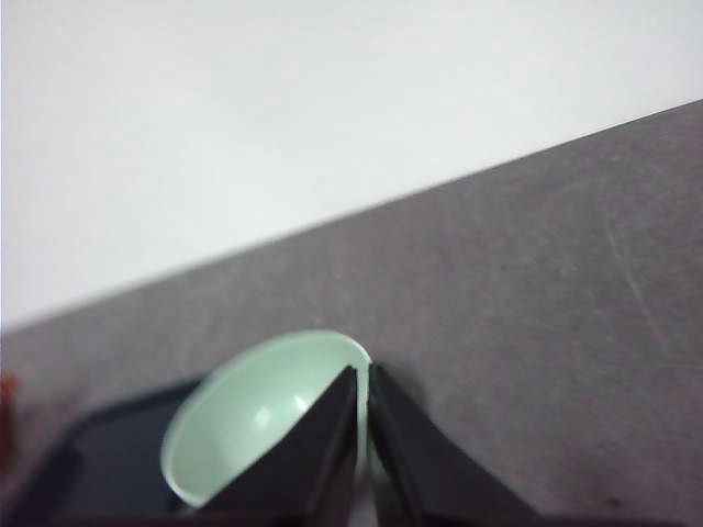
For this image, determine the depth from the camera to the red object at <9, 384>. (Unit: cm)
45.6 centimeters
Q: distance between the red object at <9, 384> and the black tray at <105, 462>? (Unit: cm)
13.9 centimeters
